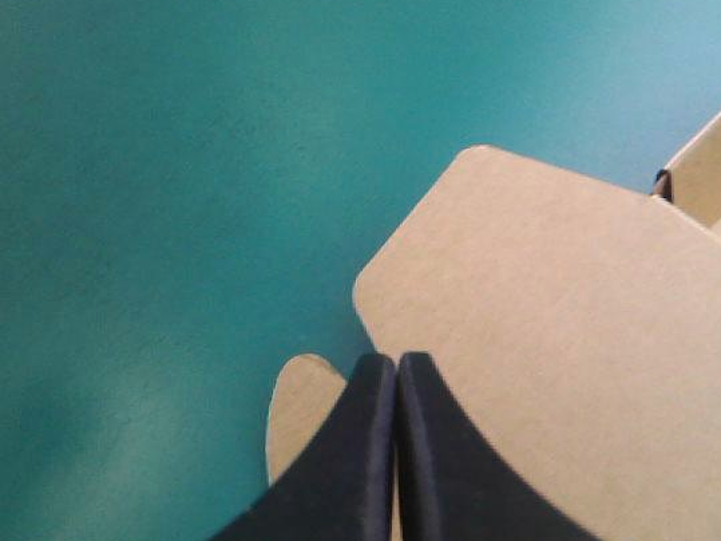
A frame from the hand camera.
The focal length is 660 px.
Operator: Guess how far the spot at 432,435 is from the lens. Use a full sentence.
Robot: The spot at 432,435 lies at roughly 9.0 cm from the camera.
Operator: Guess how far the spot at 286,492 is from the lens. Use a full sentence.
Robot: The spot at 286,492 lies at roughly 7.8 cm from the camera.
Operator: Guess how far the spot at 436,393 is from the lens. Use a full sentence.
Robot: The spot at 436,393 lies at roughly 10.2 cm from the camera.
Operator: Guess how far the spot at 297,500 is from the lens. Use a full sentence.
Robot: The spot at 297,500 lies at roughly 7.6 cm from the camera.
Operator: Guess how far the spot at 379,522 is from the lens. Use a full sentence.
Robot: The spot at 379,522 lies at roughly 7.2 cm from the camera.
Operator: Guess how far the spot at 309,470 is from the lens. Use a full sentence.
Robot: The spot at 309,470 lies at roughly 8.3 cm from the camera.
